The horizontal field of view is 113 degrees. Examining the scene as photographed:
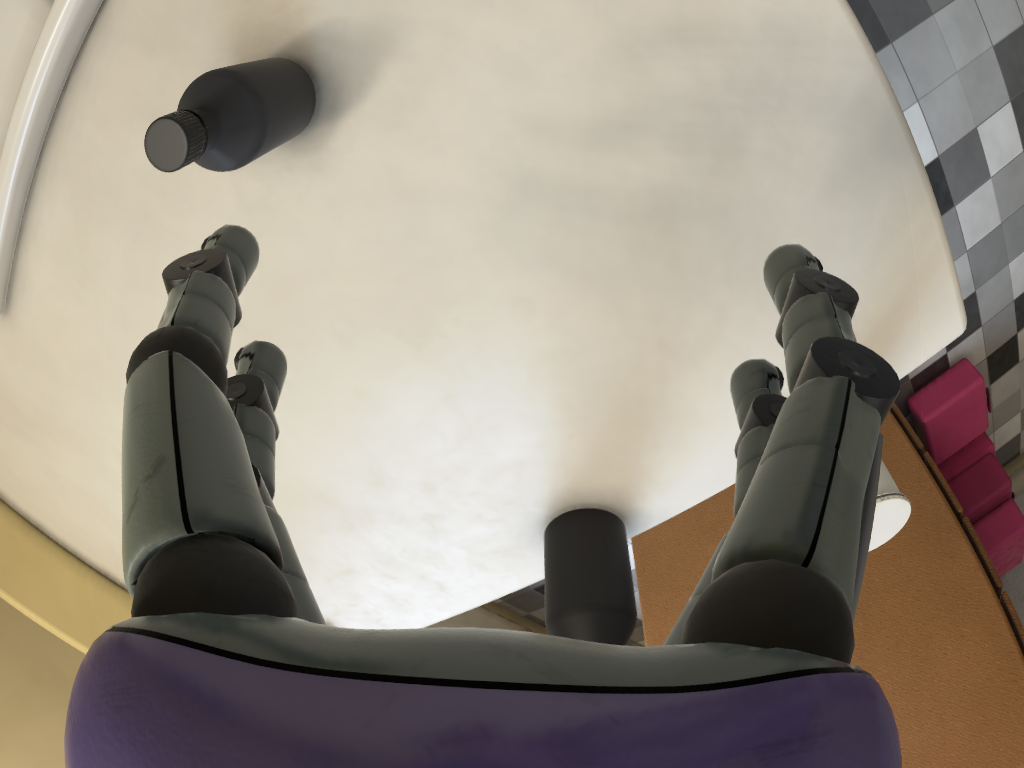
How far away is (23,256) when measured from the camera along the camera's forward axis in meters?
0.347

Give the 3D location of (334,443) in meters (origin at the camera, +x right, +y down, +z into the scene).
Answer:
(-0.171, 0.057, 0.482)

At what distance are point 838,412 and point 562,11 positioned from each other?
0.979 feet

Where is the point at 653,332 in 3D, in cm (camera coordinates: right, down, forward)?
(11.1, -4.0, 39.6)

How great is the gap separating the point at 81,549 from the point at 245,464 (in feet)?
3.378

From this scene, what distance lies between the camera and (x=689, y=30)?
0.257 meters

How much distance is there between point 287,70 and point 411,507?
428 millimetres

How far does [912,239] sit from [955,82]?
121.3 cm

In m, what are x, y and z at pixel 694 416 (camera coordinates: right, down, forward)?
(0.164, 0.029, 0.449)

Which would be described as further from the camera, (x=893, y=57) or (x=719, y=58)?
(x=893, y=57)

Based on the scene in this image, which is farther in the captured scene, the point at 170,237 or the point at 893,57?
the point at 893,57

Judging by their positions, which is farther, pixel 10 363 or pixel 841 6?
pixel 10 363

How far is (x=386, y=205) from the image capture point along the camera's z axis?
33.8cm

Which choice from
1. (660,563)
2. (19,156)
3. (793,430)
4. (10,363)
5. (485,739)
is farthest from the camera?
(660,563)

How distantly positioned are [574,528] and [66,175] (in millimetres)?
584

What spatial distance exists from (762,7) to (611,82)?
116 millimetres

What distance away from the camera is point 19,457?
0.544 metres

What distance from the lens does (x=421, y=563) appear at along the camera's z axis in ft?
1.990

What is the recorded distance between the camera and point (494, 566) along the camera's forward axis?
604 mm

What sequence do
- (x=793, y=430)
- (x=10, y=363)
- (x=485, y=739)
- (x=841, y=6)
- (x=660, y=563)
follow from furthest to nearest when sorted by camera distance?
(x=660, y=563) > (x=10, y=363) > (x=841, y=6) > (x=793, y=430) > (x=485, y=739)

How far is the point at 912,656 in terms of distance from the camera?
924 millimetres

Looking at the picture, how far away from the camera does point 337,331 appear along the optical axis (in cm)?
40.3

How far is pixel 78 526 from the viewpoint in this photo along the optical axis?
642 mm
